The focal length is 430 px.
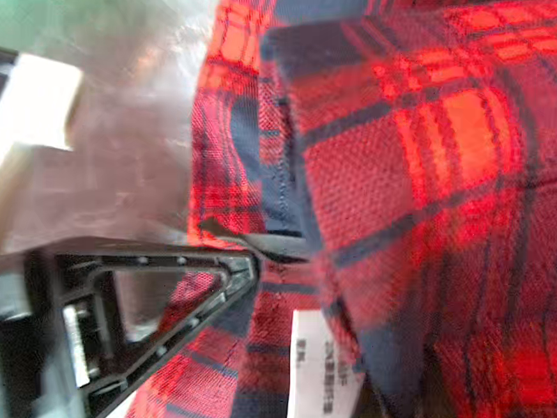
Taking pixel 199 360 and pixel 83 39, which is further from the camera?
pixel 83 39

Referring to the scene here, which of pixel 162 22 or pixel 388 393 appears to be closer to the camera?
pixel 388 393

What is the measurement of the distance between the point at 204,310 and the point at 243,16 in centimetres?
12.9

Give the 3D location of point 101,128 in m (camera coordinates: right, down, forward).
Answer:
(-0.097, -0.046, 0.280)

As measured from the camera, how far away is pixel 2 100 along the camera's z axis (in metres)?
0.20

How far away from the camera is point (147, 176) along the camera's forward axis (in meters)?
0.27

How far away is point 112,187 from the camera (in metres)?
0.28

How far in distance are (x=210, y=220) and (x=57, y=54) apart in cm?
15.3

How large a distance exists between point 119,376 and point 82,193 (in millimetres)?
124

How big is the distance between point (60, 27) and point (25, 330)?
186mm

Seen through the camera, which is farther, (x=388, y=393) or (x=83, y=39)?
(x=83, y=39)

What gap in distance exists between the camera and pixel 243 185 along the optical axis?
220 mm

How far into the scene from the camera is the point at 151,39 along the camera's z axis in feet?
0.86

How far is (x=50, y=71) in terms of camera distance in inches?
7.97

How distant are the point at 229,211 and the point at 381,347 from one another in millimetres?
147

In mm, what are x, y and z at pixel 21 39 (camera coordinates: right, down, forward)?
(-155, -103, 309)

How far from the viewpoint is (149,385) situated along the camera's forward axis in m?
0.23

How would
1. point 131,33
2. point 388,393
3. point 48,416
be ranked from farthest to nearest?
point 131,33 → point 48,416 → point 388,393

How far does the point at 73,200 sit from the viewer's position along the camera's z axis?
11.49 inches

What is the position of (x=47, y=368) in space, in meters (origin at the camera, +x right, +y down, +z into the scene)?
(-0.076, 0.049, 0.188)

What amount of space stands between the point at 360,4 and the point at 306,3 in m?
0.03

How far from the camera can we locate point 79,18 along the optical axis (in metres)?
0.29

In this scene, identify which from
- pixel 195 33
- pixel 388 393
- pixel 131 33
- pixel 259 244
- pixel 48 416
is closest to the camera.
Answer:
pixel 388 393
